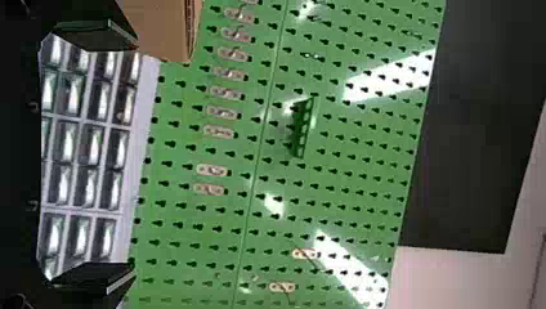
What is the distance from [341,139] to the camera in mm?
794

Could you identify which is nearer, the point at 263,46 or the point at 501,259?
the point at 263,46

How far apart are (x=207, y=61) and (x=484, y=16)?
1.243 metres

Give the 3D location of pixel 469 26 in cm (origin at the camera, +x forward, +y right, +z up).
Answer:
(117.5, 83.4, 56.0)

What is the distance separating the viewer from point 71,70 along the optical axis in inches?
17.79

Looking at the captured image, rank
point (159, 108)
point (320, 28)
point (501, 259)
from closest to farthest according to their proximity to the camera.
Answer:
point (159, 108) → point (320, 28) → point (501, 259)

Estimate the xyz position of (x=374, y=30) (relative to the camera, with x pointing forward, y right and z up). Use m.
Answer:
(0.798, 0.288, 0.367)

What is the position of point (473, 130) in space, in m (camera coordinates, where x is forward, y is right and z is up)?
(1.232, 0.890, 0.119)

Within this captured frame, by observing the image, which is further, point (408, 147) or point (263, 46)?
point (408, 147)

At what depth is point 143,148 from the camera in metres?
0.615

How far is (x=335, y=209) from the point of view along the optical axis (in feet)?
2.607

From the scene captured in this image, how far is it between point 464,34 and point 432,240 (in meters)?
0.949

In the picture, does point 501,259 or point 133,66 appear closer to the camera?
point 133,66

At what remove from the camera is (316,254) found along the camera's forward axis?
78.8 centimetres

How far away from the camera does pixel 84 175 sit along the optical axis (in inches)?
18.50

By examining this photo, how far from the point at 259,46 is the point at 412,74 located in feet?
1.566

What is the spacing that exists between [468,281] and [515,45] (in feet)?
3.788

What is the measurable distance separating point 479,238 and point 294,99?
3.966ft

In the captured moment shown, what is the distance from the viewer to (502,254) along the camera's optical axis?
1432mm

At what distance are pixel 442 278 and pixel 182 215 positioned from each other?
1345 millimetres

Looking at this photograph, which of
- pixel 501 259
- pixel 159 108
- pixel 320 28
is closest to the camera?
pixel 159 108

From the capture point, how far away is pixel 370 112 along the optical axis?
0.809 meters

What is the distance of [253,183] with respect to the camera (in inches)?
28.62
